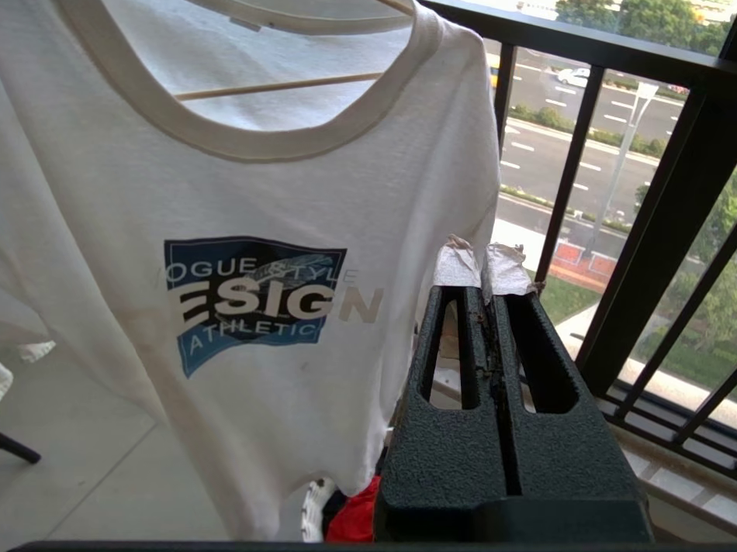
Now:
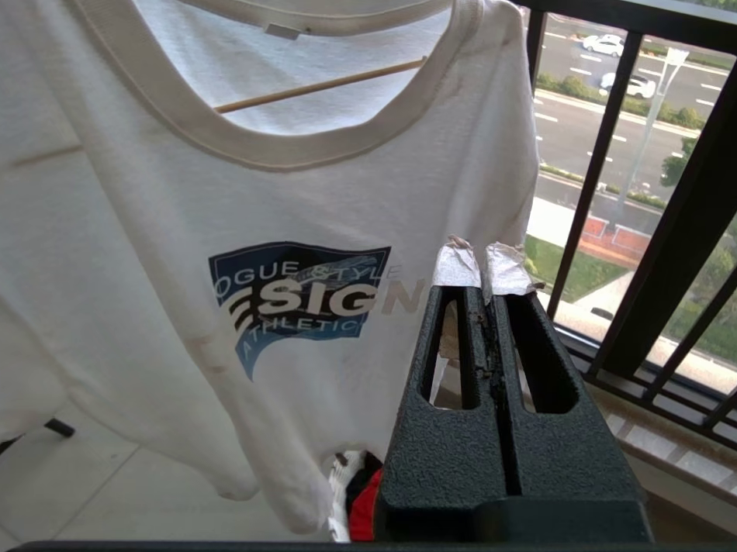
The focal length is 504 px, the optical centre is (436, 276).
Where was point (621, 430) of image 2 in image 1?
hidden
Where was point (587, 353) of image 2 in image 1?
hidden
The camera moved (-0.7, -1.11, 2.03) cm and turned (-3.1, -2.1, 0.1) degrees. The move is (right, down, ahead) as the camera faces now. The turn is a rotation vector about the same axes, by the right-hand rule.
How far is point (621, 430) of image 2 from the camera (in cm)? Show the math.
Same point in image 1: hidden, so can't triangulate
Depth by eye ≈ 83.0 cm
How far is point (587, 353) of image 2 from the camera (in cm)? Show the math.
Same point in image 1: hidden, so can't triangulate
Depth by eye ≈ 86.5 cm
